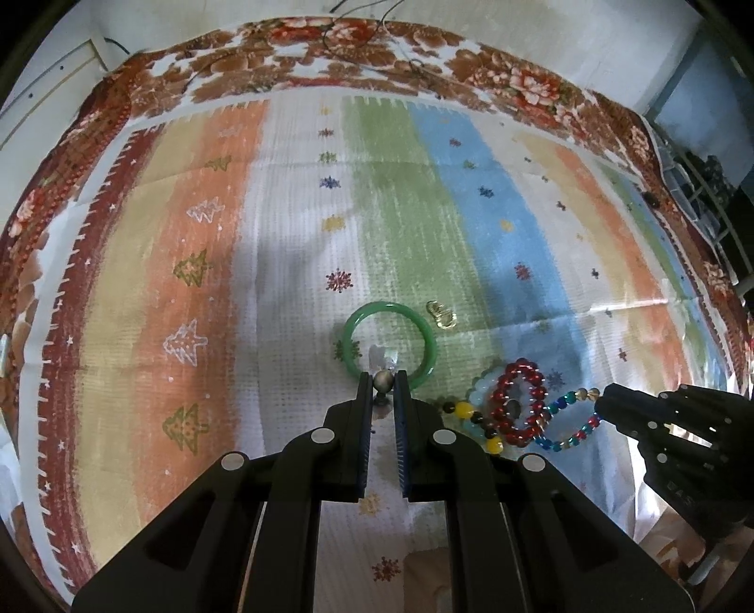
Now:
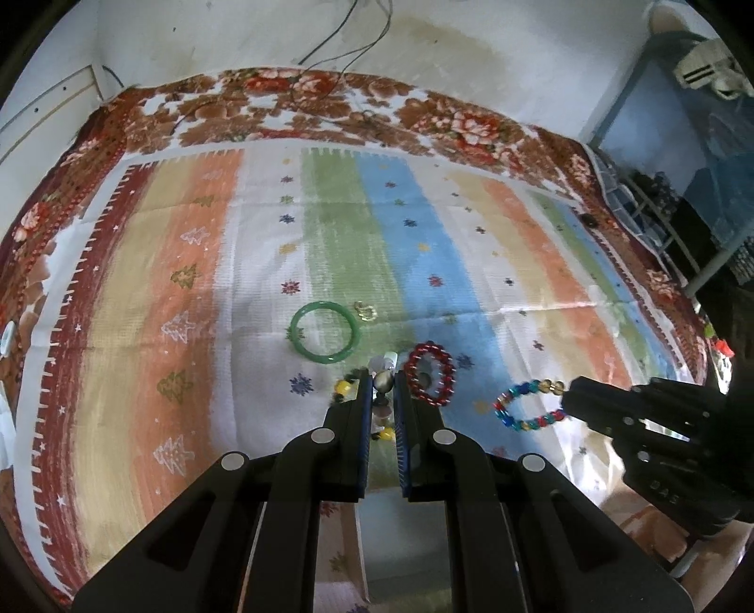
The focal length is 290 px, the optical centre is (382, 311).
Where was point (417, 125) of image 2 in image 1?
[472, 78]
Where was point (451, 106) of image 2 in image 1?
[507, 61]
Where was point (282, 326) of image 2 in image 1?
[329, 338]
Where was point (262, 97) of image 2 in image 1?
[289, 46]
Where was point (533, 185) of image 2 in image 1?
[597, 154]
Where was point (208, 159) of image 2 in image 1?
[226, 114]
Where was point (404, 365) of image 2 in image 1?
[492, 392]
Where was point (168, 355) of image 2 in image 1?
[174, 383]
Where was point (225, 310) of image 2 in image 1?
[248, 316]
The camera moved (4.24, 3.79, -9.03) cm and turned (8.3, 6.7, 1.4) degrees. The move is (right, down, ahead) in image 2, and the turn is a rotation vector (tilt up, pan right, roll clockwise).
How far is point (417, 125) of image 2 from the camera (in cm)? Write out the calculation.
Same point in image 1: (472, 78)
Lens distortion: too large to triangulate
Depth ≈ 72.0 cm
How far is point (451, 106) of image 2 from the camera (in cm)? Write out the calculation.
Same point in image 1: (507, 61)
Lens distortion: too large to triangulate
Depth ≈ 75.6 cm
